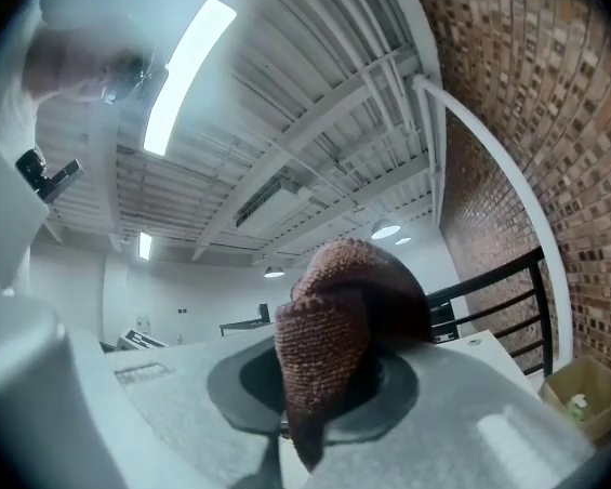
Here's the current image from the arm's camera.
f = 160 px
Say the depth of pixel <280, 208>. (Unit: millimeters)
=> 2623 millimeters
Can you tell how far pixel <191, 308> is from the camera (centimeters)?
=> 360.3 centimeters
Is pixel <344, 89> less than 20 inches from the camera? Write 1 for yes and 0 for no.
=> 0
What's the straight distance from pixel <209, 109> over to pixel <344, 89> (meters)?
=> 1.343 meters
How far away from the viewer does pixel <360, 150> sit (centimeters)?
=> 184.2 centimeters
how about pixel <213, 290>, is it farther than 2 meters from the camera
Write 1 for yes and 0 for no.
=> 1
